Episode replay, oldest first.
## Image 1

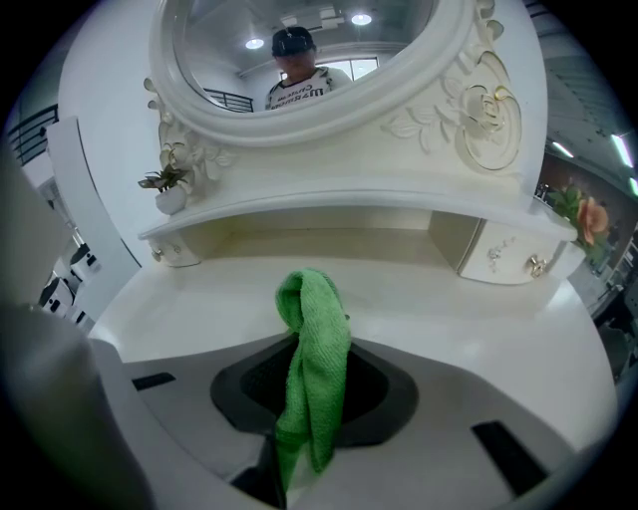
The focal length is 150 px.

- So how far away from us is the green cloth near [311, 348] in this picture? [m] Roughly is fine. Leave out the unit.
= 0.08
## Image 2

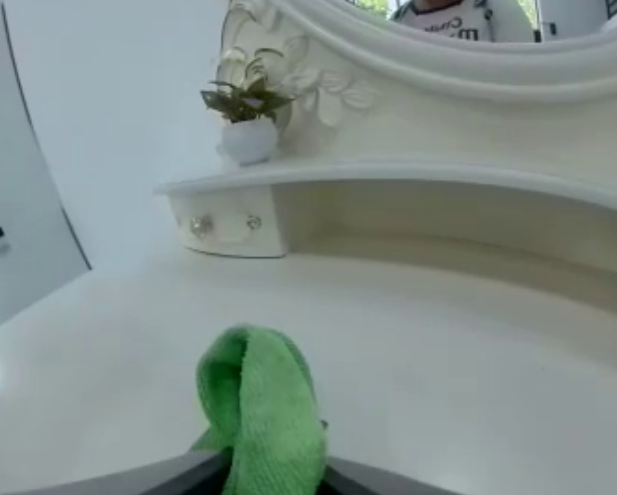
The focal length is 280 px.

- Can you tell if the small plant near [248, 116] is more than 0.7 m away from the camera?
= No.
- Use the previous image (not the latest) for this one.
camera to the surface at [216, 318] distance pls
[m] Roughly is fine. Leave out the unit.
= 0.14
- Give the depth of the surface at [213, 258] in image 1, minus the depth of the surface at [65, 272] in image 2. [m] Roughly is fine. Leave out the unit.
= -0.85
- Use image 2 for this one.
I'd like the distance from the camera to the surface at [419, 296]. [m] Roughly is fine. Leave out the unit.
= 0.20
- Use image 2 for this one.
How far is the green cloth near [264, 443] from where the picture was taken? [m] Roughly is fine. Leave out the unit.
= 0.07
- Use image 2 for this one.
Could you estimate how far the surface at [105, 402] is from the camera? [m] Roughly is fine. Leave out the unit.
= 0.13
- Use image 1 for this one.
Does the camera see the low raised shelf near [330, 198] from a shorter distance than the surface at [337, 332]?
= No.
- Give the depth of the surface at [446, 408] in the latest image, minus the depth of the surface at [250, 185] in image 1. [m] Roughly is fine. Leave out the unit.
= -0.12
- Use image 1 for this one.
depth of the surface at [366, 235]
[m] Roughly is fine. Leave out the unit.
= 0.23
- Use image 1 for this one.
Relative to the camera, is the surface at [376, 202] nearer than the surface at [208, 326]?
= Yes.
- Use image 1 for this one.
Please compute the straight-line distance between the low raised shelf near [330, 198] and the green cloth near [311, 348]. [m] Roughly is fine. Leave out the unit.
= 0.11
